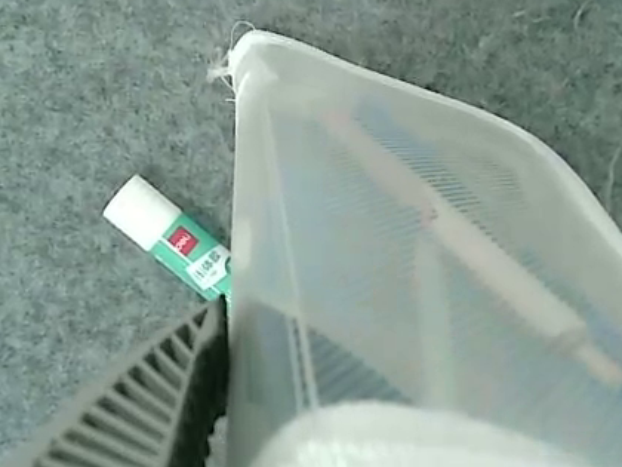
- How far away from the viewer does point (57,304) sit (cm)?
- 25.0 cm
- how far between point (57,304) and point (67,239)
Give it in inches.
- 1.0 in
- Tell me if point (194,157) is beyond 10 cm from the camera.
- yes
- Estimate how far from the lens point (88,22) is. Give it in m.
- 0.245 m
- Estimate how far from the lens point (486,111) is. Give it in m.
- 0.268 m
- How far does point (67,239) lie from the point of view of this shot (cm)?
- 24.9 cm
